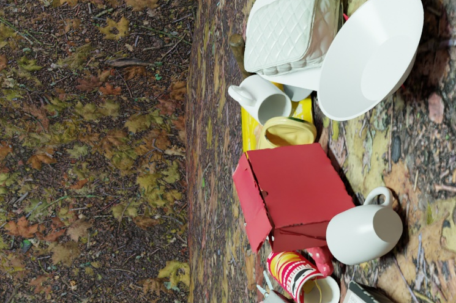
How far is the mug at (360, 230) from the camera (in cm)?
71.5
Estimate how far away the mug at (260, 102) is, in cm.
107.4
